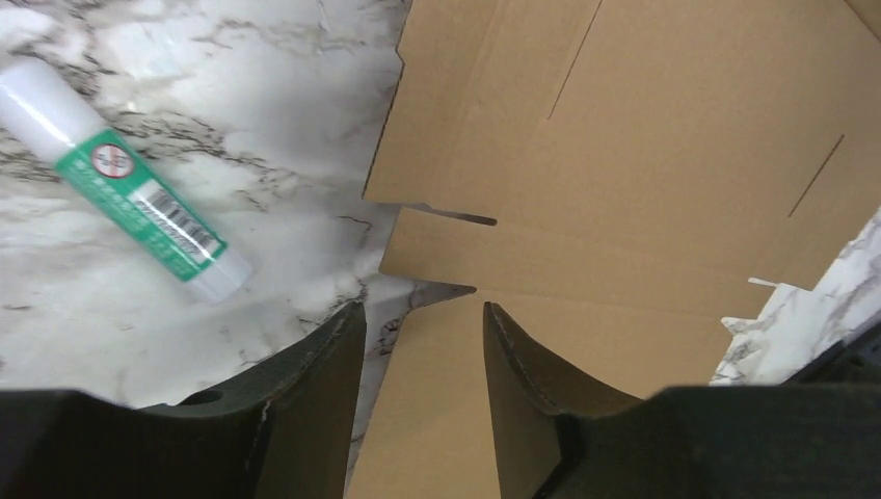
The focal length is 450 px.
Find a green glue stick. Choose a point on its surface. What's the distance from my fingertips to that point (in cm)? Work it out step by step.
Where the fingertips would meet: pixel (422, 312), depth ≈ 14.9 cm
Green glue stick: pixel (47, 116), depth ≈ 12.0 cm
Forward = object depth - fingertip depth = 12.0 - 14.9 = -2.9 cm
Right of the fingertips ≈ -10.0 cm
Down from the fingertips ≈ -5.6 cm
Total distance = √(forward² + right² + down²) = √((-2.9)² + (-10.0)² + (-5.6)²) = 11.8 cm
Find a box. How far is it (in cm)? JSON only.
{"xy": [643, 132], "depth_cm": 18.2}
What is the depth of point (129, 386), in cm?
15.9
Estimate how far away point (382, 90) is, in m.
0.178
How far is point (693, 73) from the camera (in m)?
0.179
